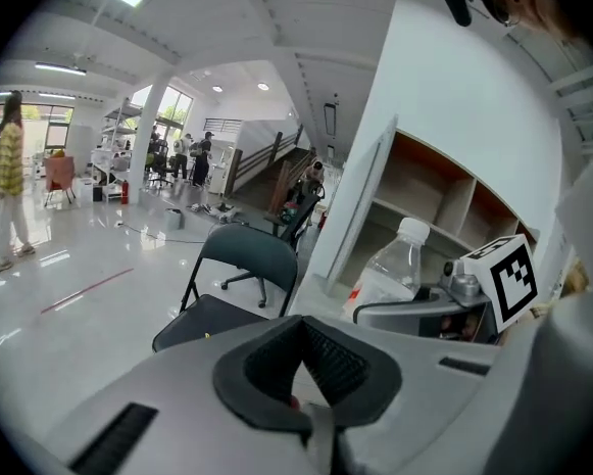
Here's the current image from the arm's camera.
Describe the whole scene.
A grey gripper device fills the foreground of a bright room with a glossy pale floor and white walls. A dark folding chair stands in the middle, with a bottle, a marker block and open shelves to the right. People, desks and a staircase are visible in the background.
The spot at pixel (390, 313) closer than the spot at pixel (243, 296)? (Y/N)
Y.
Find the depth of the chair @ (238, 262). (Unit: inches) Just the number.
24.8
what is distance of the spot at pixel (390, 140) to the camera
(Unit: inches) Just the number.
13.4
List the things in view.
Folding chair, plastic bottle, shelf unit, black-and-white marker, stairs, people, fire extinguisher
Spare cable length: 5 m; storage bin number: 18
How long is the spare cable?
5 m
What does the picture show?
A wide-angle view from a gripper in a bright, white workshop-like room, with a clear plastic bottle held near an open shelf unit.
